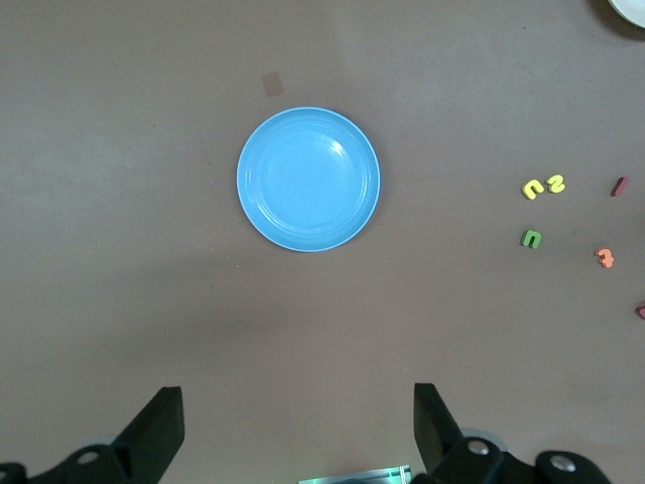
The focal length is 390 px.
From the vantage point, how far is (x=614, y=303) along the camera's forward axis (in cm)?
59.6

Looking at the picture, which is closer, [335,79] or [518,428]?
[335,79]

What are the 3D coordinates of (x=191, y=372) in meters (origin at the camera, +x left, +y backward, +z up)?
(0.215, -0.626, -0.203)

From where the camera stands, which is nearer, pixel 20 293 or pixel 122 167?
pixel 122 167

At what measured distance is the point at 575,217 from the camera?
0.568 m

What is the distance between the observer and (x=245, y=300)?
1.964ft

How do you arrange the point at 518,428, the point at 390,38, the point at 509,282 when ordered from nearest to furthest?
the point at 390,38
the point at 509,282
the point at 518,428

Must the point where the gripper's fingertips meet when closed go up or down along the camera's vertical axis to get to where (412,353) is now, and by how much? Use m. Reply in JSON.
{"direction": "down", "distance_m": 0.107}

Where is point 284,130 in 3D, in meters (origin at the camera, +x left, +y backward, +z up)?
(0.056, -0.537, 0.159)

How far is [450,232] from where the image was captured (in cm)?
57.4

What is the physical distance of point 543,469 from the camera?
9.5cm

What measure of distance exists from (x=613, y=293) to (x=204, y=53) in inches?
27.29

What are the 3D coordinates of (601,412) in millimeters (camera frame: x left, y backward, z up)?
(-453, -637, -274)

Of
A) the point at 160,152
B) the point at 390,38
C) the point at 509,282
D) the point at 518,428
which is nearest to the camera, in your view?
the point at 390,38

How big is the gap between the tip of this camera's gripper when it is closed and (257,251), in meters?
0.431

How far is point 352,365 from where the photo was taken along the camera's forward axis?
0.621 metres

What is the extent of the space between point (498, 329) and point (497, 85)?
0.359 m

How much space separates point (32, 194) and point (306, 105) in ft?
1.378

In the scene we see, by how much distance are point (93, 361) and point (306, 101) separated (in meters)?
0.526

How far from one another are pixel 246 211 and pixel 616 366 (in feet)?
2.060

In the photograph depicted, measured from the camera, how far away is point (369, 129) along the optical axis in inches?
21.41

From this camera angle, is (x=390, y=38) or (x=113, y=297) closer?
(x=390, y=38)

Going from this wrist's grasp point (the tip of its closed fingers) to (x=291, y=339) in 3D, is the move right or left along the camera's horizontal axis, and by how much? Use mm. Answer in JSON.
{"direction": "left", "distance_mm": 43}

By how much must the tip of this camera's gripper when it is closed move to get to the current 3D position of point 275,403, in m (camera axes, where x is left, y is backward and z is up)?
(0.071, -0.472, -0.195)

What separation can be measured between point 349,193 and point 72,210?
0.408m

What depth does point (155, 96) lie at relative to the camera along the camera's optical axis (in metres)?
0.535

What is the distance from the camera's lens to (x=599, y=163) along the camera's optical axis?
0.551 meters
